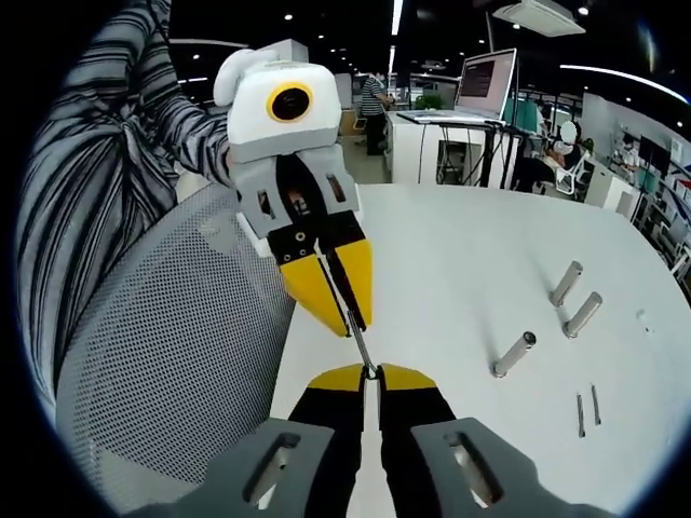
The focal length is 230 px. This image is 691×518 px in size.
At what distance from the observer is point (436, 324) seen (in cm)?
22.7

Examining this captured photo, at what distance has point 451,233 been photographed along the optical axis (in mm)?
352

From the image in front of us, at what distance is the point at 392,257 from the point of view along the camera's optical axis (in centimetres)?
31.5

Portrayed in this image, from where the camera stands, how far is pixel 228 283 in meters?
0.213

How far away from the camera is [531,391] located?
15.0 centimetres

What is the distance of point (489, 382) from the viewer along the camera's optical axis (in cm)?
16.9

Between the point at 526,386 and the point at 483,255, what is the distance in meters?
0.203

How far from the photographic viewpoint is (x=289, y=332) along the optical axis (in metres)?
0.229

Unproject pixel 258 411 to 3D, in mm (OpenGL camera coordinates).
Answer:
(-105, -153, -184)

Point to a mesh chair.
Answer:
(173, 357)

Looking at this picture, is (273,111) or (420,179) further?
(420,179)

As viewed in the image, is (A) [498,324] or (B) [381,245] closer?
(A) [498,324]

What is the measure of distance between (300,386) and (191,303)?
13.0 cm

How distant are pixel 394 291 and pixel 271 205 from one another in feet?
0.598

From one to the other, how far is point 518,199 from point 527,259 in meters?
0.265

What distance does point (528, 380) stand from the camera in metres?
0.159

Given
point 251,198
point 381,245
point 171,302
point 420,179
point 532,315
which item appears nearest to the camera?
point 251,198

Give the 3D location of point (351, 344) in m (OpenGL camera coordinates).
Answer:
(-0.009, -0.080, -0.217)
